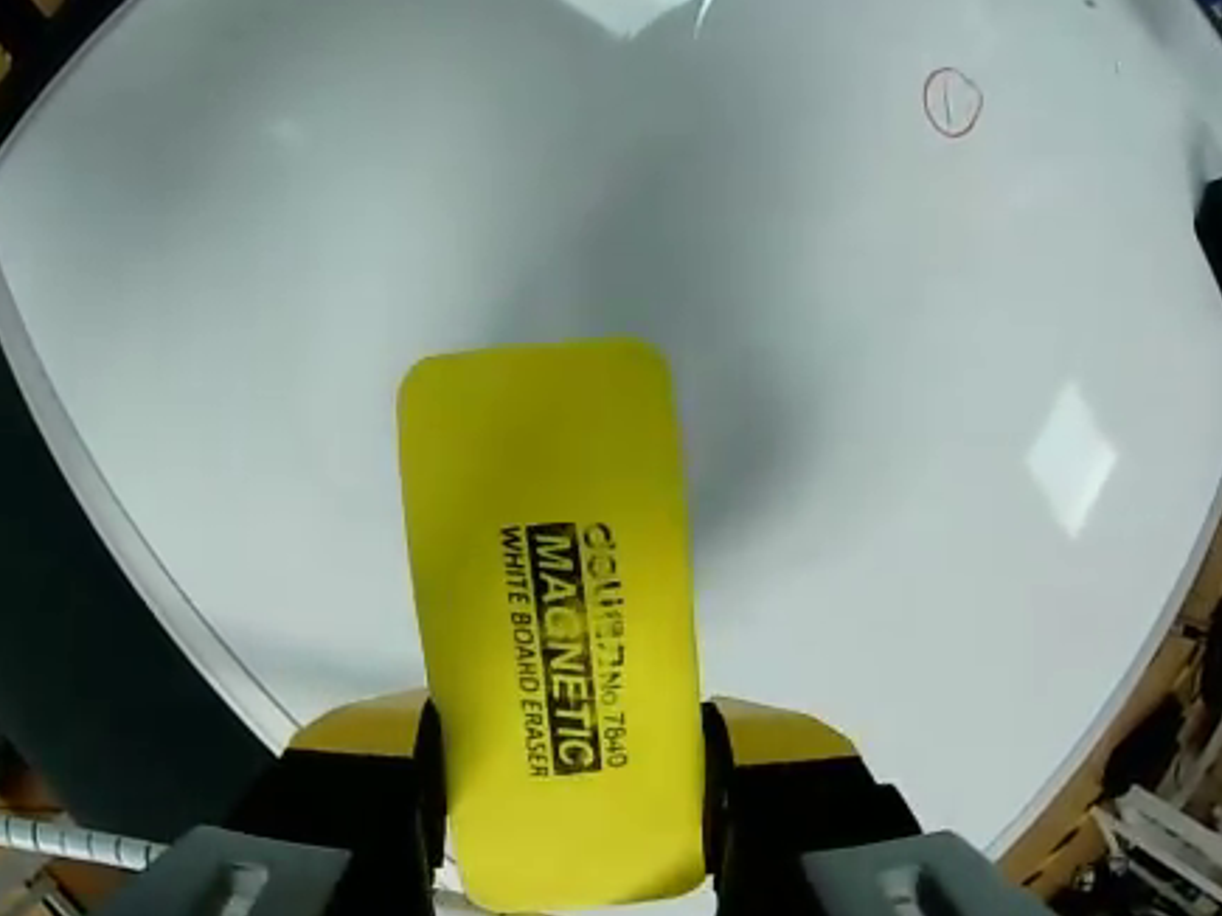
Q: check: width of the yellow eraser < 0.8 inches?
A: no
Q: Compute the depth of the yellow eraser in camera coordinates.
A: 3.8 inches
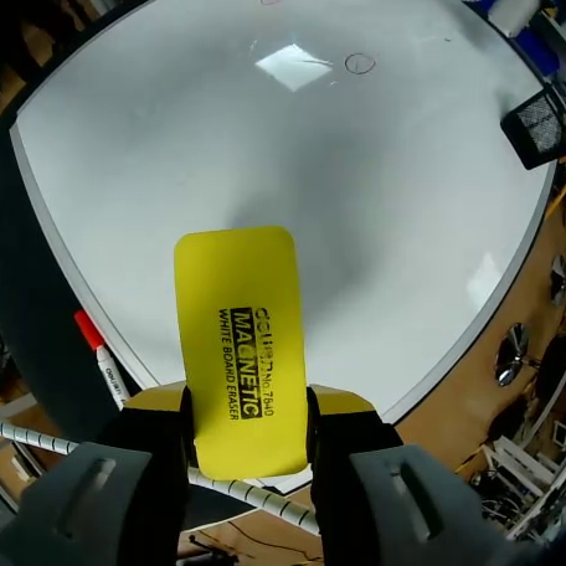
Q: Compute the depth of the yellow eraser in camera coordinates.
A: 3.9 inches
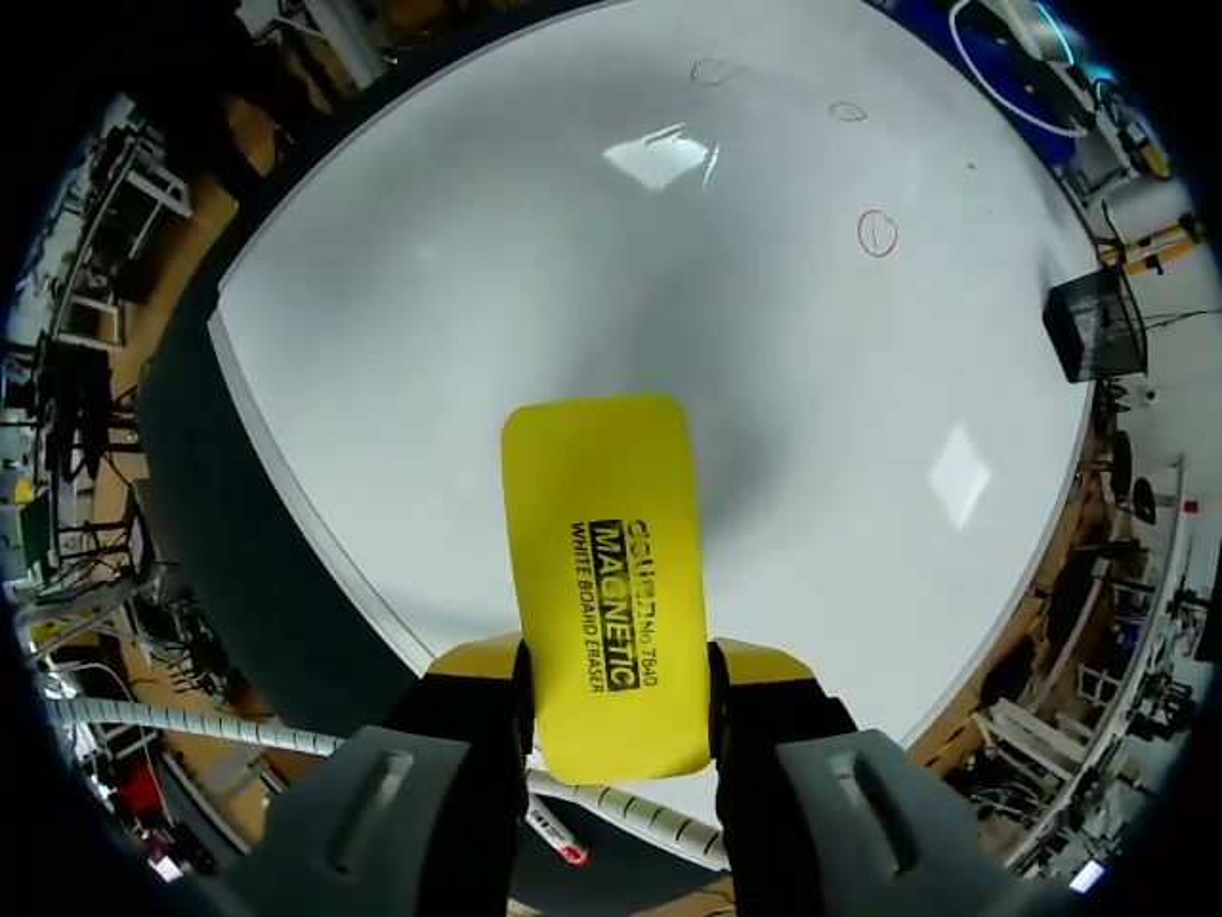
Q: Compute the depth of the yellow eraser in camera coordinates.
A: 3.8 inches
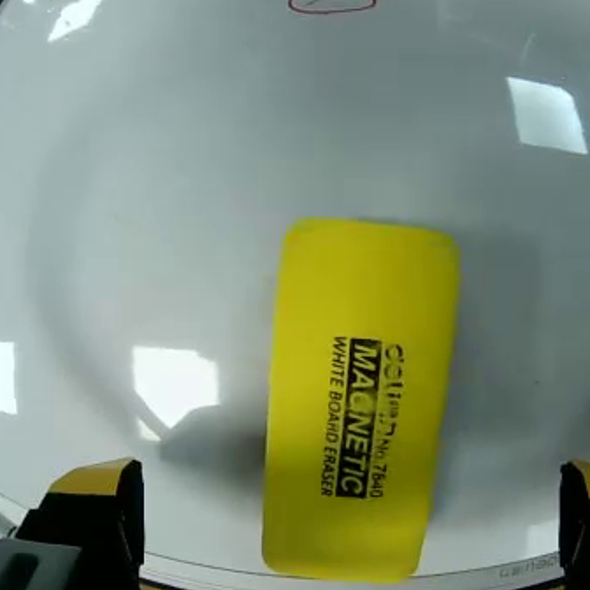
Q: Compute the depth of the yellow eraser in camera coordinates.
A: 3.9 inches
